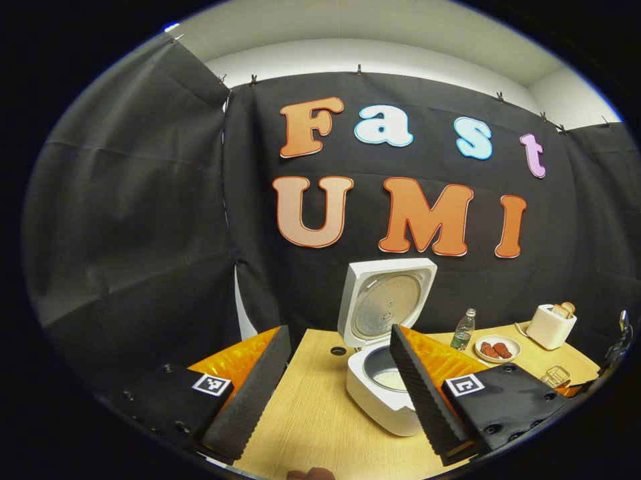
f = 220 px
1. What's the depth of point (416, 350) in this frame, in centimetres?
10.1cm.
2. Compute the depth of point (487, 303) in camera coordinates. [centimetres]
69.2cm.
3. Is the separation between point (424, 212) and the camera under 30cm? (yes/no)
No.
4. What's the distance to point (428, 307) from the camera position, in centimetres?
75.8cm.
